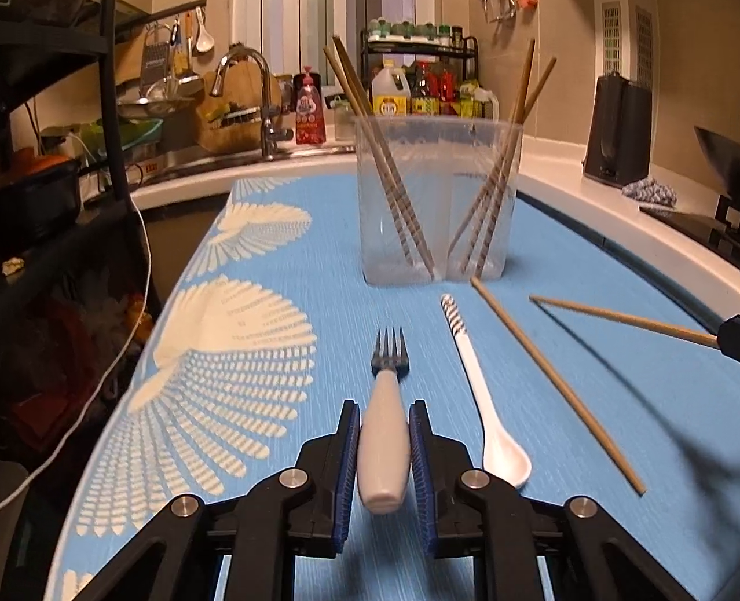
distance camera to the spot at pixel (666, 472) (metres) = 0.134
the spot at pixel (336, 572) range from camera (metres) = 0.118
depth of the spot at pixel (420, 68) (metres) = 1.021
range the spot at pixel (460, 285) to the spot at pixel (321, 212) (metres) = 0.288
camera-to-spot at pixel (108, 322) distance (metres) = 0.682
